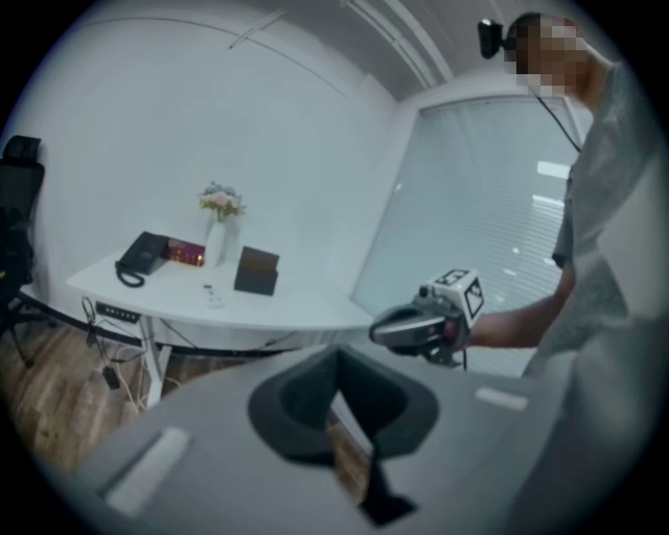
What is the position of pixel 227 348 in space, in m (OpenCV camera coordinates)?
(-0.796, 0.587, 0.936)

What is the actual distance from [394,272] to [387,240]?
0.206 m

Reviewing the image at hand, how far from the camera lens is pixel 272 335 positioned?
1107 millimetres

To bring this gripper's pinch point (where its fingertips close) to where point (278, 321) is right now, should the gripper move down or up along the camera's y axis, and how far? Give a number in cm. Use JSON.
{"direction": "down", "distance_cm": 11.8}

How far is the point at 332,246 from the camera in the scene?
1.160 m

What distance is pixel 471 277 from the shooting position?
0.625 ft

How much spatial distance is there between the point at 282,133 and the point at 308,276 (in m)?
0.959

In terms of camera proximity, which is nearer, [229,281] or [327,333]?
[229,281]

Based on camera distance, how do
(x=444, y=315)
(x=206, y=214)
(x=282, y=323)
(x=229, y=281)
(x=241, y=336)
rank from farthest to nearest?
(x=241, y=336) → (x=206, y=214) → (x=229, y=281) → (x=282, y=323) → (x=444, y=315)

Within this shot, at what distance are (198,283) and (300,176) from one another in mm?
813

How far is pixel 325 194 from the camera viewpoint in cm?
101.3

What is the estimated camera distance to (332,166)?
3.195 ft

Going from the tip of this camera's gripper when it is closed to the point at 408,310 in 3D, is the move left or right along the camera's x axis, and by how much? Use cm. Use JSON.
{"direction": "right", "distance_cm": 10.5}

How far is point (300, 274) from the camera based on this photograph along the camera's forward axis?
1089 millimetres

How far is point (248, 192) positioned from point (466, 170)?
47.18 inches

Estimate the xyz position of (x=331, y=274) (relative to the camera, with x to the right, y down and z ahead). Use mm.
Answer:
(-38, 48, 1204)

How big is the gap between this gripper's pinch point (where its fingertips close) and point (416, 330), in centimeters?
12.3

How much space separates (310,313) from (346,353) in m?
0.546

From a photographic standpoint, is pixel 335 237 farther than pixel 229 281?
Yes

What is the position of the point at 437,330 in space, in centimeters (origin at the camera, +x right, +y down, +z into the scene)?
(13.9, 8.7, 18.7)

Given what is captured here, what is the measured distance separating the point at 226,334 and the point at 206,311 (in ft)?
2.533

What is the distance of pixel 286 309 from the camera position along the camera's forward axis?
56.7cm

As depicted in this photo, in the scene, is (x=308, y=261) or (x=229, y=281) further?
(x=308, y=261)

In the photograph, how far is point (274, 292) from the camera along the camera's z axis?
66.8 cm

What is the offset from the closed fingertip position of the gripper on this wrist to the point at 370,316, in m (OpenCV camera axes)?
(0.183, 0.220, 0.751)

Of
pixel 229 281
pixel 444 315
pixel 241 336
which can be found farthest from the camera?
pixel 241 336

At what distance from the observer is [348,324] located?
0.658 metres
